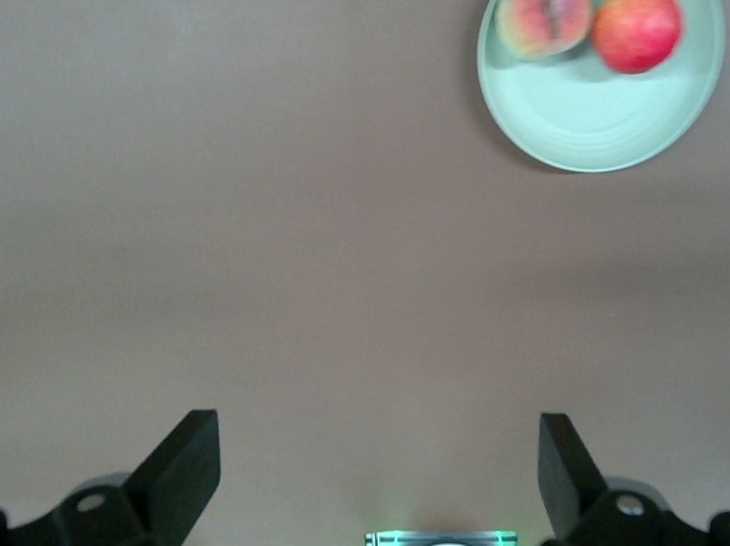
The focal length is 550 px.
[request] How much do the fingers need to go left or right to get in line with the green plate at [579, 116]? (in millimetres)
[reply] 173 mm right.
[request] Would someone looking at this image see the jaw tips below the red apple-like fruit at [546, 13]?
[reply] Yes.
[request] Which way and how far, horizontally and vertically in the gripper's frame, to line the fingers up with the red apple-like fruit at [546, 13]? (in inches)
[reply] 4.7 in right, 8.0 in up.
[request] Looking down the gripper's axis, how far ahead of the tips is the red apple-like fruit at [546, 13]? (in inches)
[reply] 12.3 in.
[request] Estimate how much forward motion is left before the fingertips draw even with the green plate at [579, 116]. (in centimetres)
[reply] 38.9 cm.
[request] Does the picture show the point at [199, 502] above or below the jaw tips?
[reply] Below.
